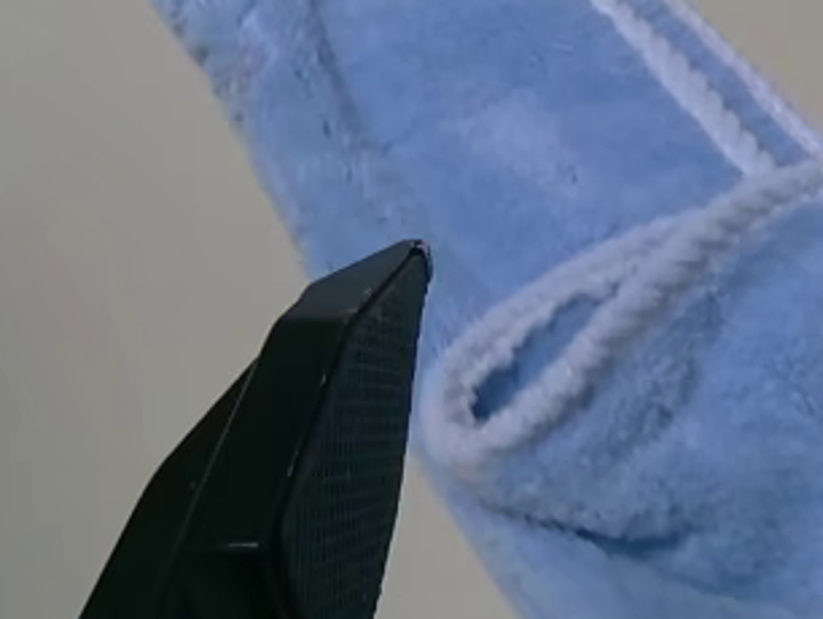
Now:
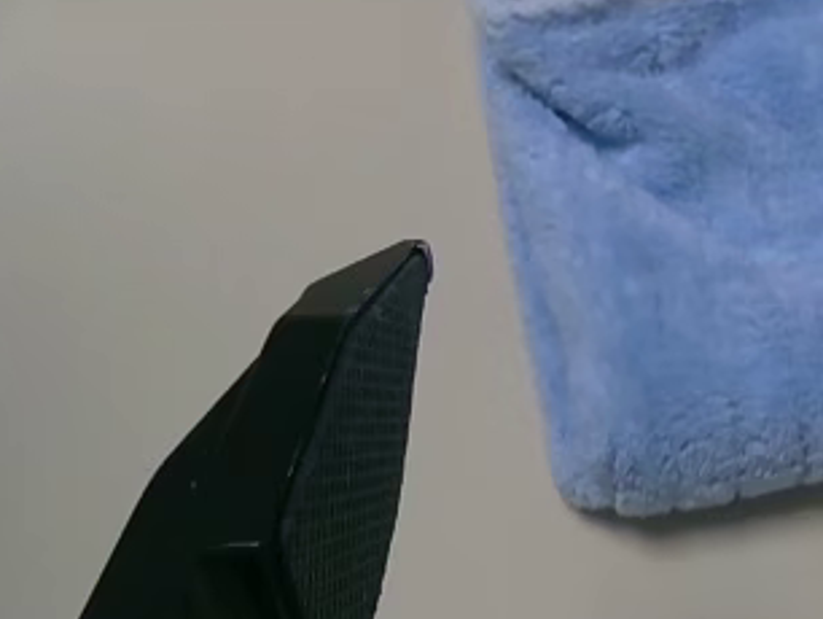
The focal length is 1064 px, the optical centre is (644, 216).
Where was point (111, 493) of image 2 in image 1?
out of view
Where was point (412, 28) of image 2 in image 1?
hidden
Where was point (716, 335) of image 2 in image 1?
out of view
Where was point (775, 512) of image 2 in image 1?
out of view
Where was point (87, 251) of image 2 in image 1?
out of view
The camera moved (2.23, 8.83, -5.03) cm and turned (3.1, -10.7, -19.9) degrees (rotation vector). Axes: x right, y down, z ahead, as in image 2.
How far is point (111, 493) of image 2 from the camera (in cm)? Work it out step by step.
Same point in image 1: out of view, so can't triangulate
Depth ≈ 21.5 cm
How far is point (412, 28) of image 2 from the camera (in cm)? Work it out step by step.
Same point in image 1: hidden, so can't triangulate
Depth ≈ 29.0 cm
